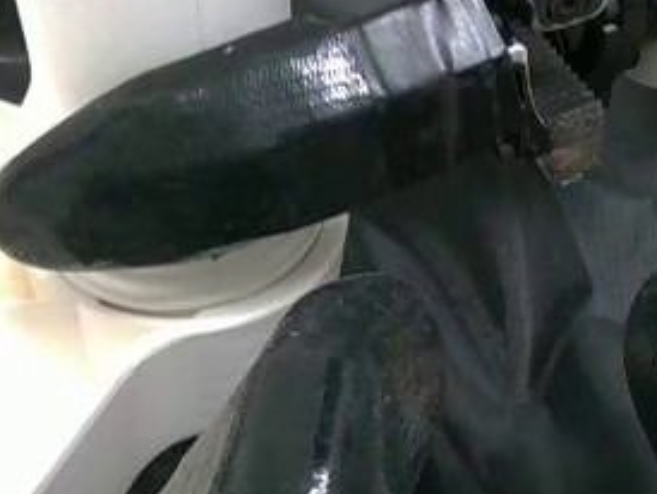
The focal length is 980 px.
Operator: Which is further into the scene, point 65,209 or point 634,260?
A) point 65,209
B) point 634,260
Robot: B
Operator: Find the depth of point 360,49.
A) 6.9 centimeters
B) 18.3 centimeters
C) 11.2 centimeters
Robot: C
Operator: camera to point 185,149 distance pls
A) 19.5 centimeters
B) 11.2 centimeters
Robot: B
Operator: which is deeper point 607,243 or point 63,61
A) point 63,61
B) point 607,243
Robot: B
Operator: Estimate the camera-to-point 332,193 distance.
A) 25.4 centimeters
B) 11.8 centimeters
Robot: B
